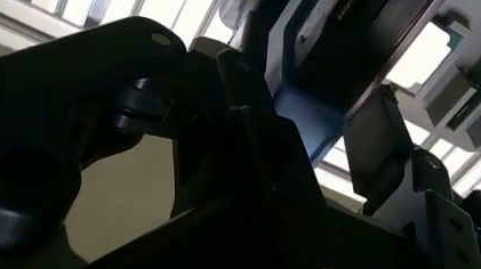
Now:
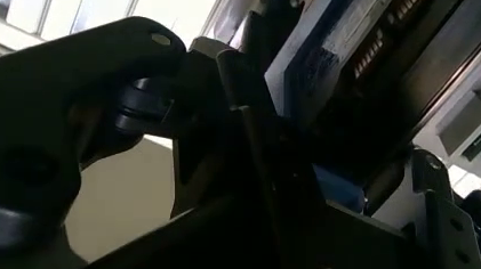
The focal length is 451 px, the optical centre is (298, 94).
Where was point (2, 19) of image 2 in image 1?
[27, 1]
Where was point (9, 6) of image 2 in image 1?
out of view
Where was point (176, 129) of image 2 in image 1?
on the gripper
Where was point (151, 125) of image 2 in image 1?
on the gripper
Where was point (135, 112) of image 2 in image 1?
on the gripper
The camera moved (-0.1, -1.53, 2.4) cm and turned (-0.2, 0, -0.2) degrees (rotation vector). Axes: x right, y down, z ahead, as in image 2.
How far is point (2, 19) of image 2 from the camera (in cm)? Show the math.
In image 1: (27, 1)
Lens distortion: small
Without the rotation = (27, 1) rotated by (0.2, 0, 0.2) degrees = (27, -2)
Parallax in x = 27 - 2 = 25 px
Pixels from centre = 27 - 298 = -271 px
Depth = (focal length * move right - pixels from centre * move ahead) / parallax = (451 * (-0.1) - (-271) * 2.4) / 25 = (-45.1 - (-650.4)) / 25 = 605.3 / 25 = 24.2 cm
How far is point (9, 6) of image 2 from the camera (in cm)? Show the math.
In image 1: out of view, so can't triangulate
Depth ≈ 24.0 cm
